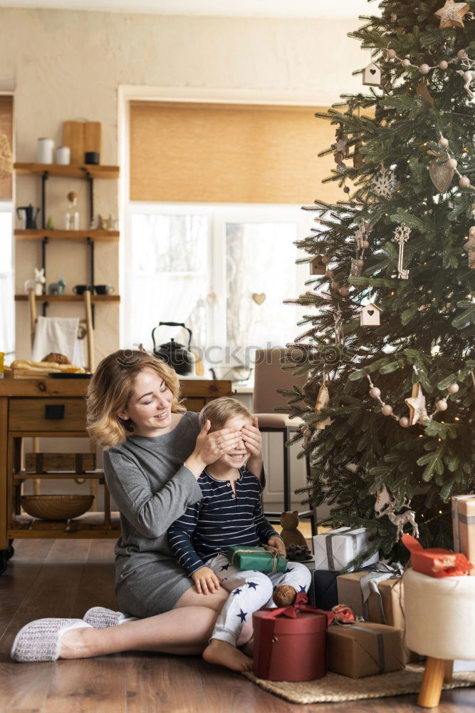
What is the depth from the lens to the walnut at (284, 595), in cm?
179.6
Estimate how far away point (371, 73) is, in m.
2.16
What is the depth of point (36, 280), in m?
4.78
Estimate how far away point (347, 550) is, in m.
2.11
